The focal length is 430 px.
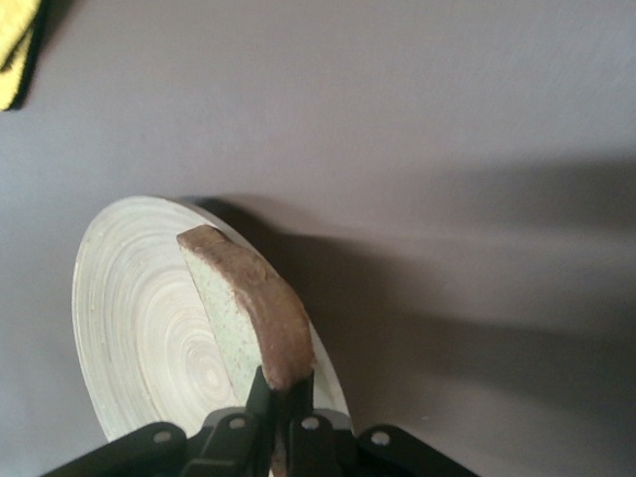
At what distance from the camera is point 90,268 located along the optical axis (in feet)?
1.175

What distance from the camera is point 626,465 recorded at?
18.9 cm

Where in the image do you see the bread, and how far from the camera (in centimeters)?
[248,304], 15.2 centimeters

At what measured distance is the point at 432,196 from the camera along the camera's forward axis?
0.706 feet

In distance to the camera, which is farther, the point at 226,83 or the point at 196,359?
the point at 196,359

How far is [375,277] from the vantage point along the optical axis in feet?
0.802

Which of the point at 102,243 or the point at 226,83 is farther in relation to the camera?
the point at 102,243

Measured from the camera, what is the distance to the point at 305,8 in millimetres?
236

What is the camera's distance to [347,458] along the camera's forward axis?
0.354ft

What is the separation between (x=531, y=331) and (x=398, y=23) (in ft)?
0.532

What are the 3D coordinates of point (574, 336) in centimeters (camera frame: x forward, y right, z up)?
(19.1, 11.6, -4.4)

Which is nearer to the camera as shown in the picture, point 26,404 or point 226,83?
point 226,83

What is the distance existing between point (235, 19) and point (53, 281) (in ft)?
1.339

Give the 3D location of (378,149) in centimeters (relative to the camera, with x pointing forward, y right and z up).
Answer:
(22.7, 3.2, 4.7)

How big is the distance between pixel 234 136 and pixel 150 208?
0.075 m

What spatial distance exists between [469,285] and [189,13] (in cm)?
25.3

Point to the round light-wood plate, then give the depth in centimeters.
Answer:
(142, 315), 36.6 centimeters

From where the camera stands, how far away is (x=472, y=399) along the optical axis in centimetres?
22.6

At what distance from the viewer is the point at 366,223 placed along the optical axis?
0.240 metres

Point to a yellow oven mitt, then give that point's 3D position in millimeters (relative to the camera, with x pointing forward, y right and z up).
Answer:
(1, 35), at (420, -317, 203)
